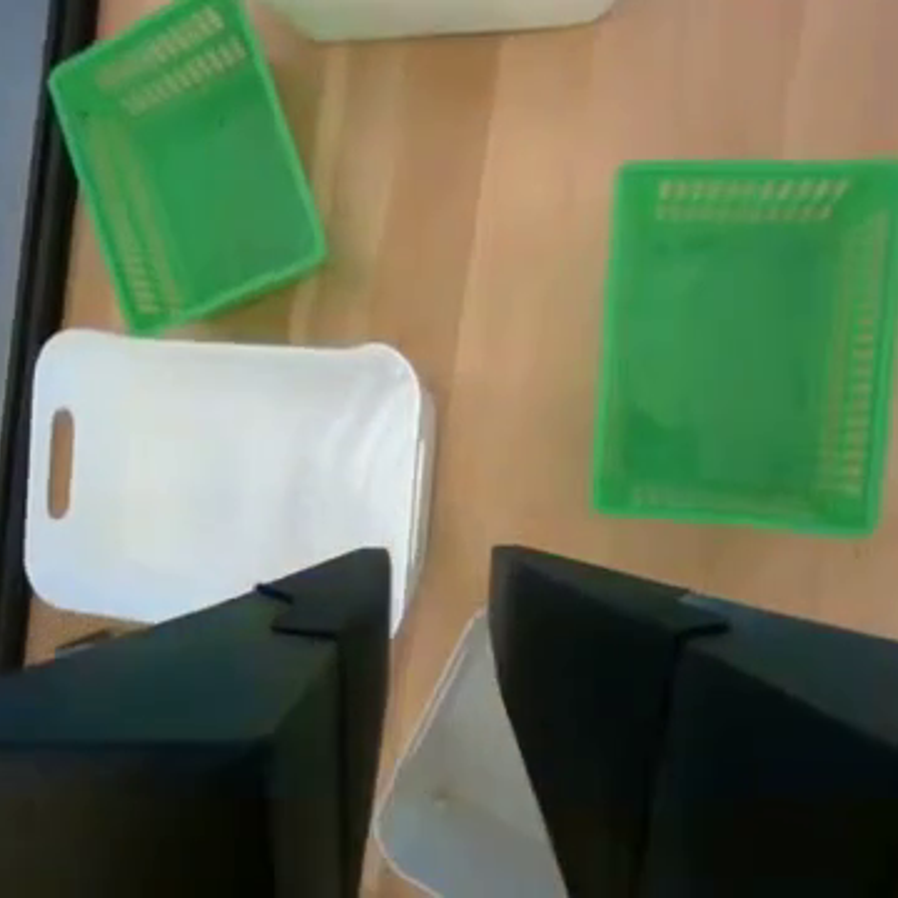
### Would a move to the left bring the gripper in line with the white basket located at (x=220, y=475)? (yes/no)
Yes.

### how much further does the gripper need to advance to be level with the white basket
Measure in cm. Use a full sentence.
Along the tool axis, the white basket sits beyond the tool tip by 29.5cm.

